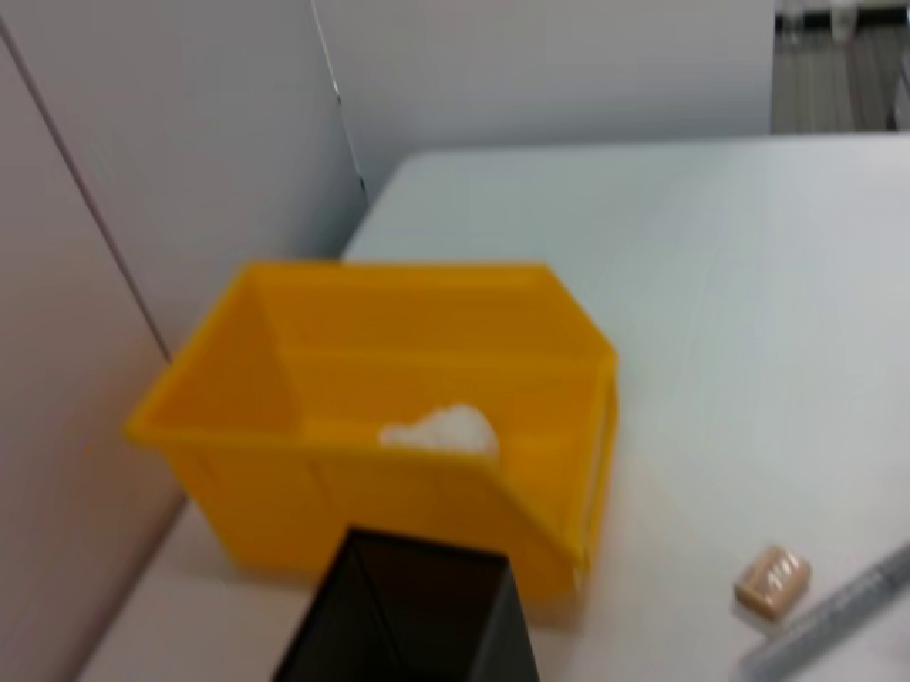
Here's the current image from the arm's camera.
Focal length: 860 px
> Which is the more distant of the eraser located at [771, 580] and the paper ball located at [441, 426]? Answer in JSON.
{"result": "paper ball"}
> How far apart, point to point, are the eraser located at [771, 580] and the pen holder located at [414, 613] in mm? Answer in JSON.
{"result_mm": 169}
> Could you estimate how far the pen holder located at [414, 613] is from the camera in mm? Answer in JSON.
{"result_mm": 374}
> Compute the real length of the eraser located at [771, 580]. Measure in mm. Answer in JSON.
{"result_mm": 35}
